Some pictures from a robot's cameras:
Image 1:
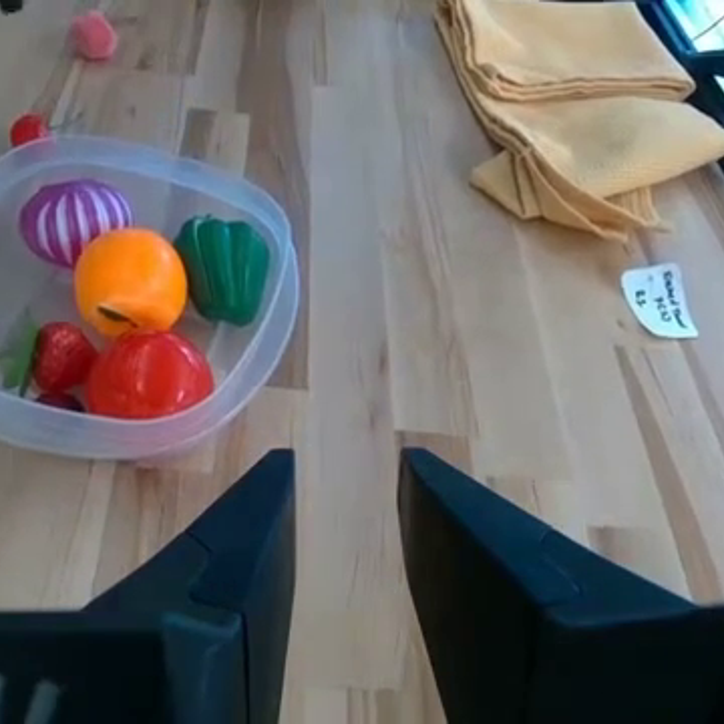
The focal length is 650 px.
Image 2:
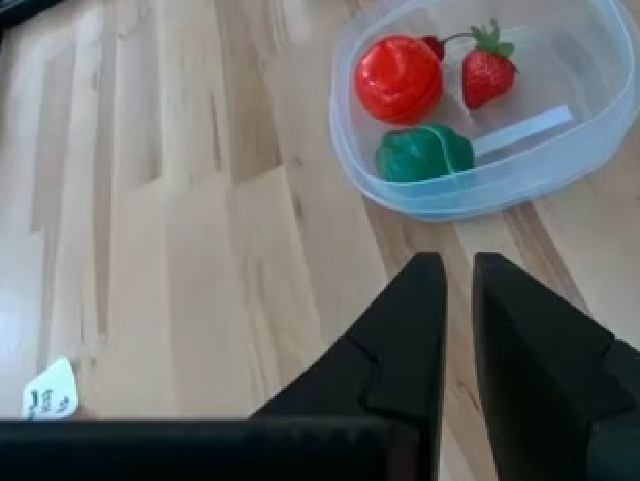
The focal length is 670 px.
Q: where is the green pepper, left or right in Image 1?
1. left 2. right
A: 1.
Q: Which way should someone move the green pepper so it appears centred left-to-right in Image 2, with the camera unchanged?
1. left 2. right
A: 1.
